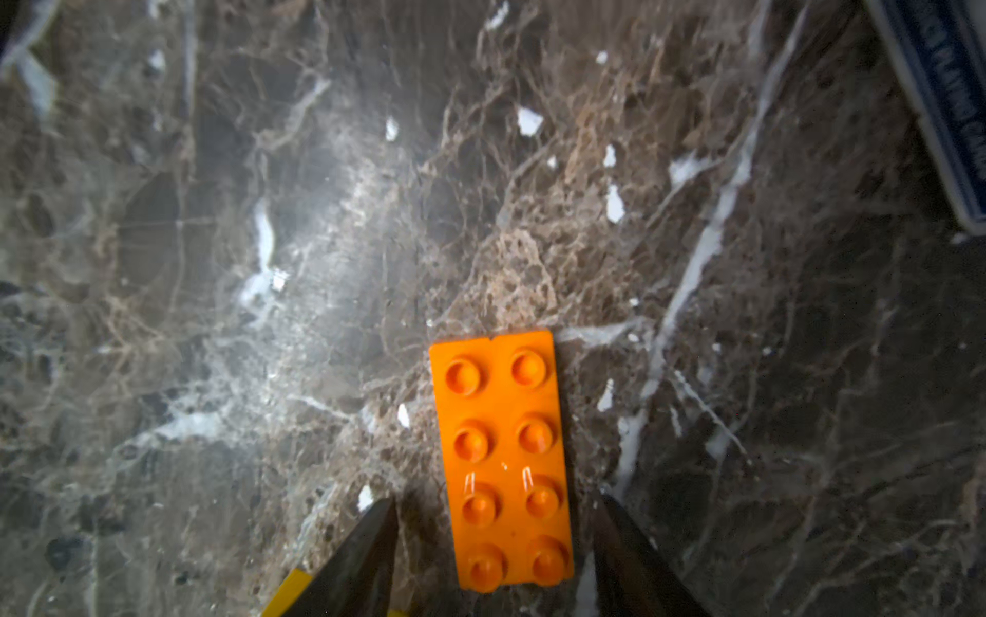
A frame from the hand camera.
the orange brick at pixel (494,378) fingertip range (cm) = 4
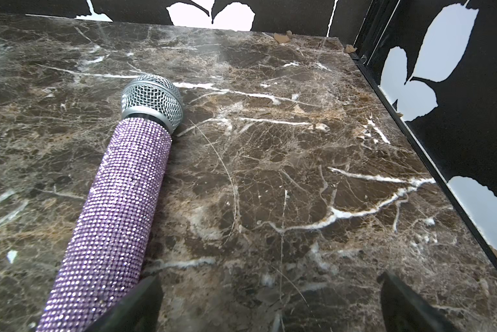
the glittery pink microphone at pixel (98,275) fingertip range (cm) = 9
